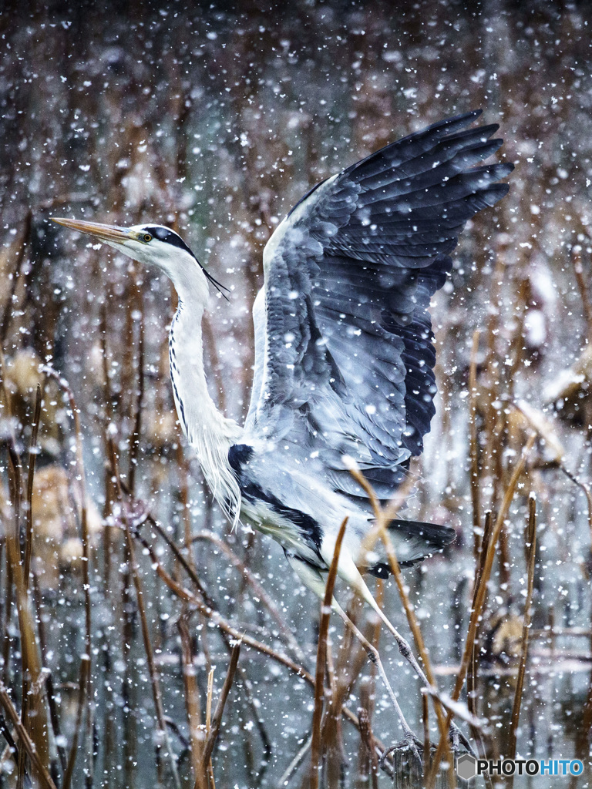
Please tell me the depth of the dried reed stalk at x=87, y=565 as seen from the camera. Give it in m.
1.72
